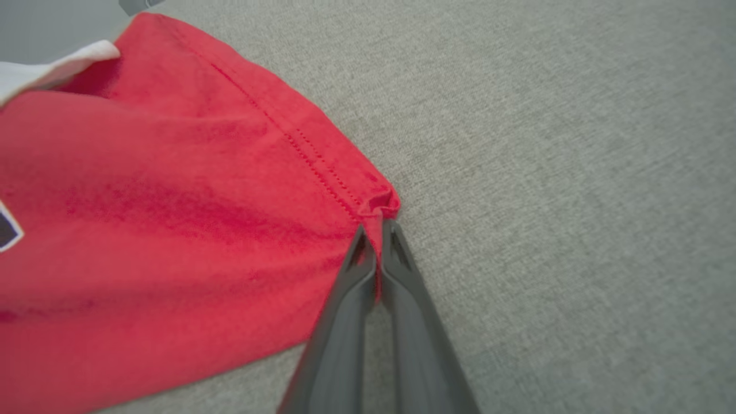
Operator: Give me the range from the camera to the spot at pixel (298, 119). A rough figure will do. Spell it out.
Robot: twelve centimetres
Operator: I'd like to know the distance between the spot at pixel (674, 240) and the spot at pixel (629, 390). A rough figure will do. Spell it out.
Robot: five centimetres
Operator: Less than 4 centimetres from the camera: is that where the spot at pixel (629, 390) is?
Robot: no
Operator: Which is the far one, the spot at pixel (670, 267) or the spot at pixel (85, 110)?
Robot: the spot at pixel (85, 110)
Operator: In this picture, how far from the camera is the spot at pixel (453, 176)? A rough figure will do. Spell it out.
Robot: ten centimetres
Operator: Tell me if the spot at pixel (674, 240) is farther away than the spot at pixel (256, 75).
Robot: no
